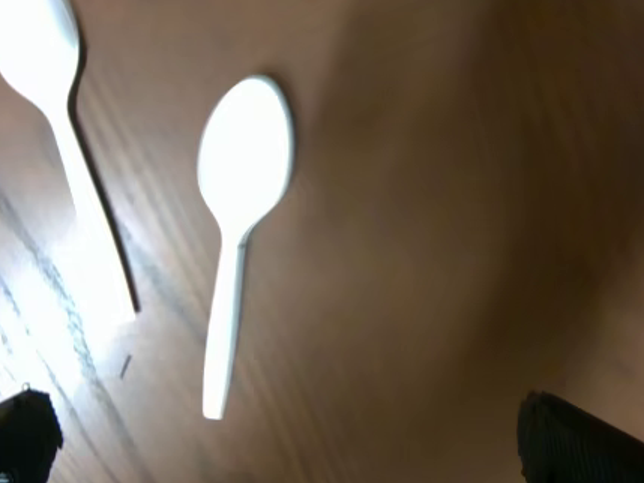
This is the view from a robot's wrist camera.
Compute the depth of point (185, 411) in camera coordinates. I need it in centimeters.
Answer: 25 cm
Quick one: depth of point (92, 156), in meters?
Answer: 0.21 m
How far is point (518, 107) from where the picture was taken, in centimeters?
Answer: 24 cm
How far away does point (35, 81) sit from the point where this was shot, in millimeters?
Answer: 202 mm
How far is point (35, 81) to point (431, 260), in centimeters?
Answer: 20 cm
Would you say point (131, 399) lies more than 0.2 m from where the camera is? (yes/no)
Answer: yes
